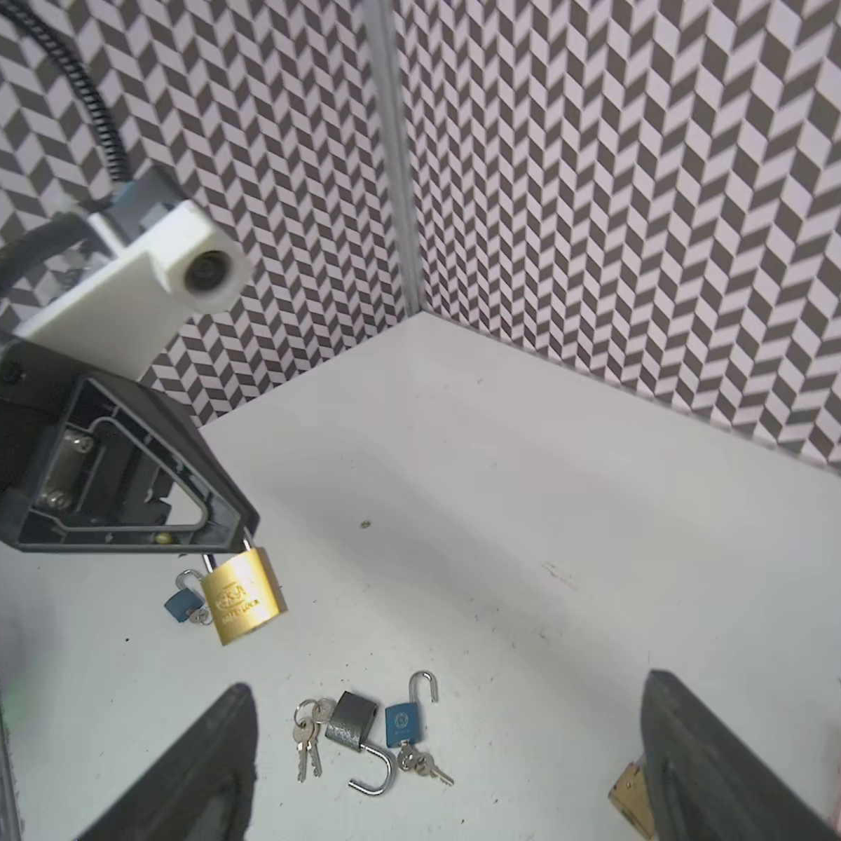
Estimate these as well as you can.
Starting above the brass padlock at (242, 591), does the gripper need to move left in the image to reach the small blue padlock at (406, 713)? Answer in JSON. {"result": "no"}
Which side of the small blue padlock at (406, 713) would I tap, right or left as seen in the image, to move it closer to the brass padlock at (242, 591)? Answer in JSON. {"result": "right"}
